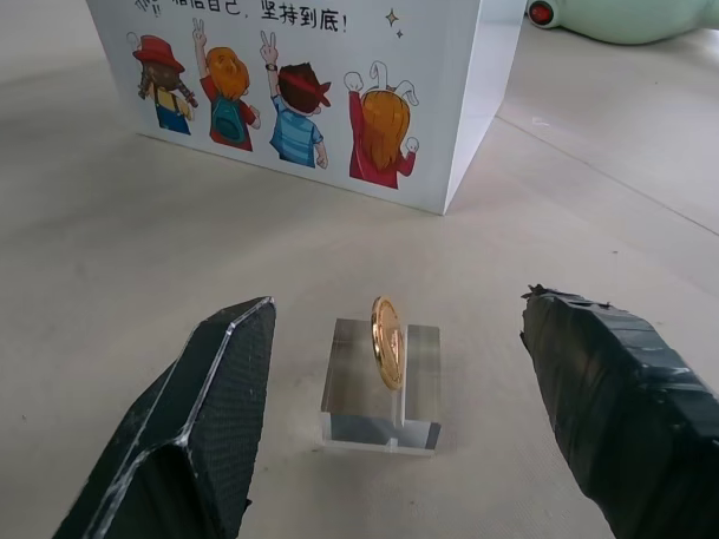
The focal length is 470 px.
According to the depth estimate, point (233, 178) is 213 millimetres from the camera.
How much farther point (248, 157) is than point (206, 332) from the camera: 140 millimetres.
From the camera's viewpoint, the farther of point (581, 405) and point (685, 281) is point (685, 281).
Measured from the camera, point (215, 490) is 65 millimetres away.
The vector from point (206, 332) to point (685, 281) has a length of 175 millimetres.
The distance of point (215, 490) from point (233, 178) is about 169 millimetres.
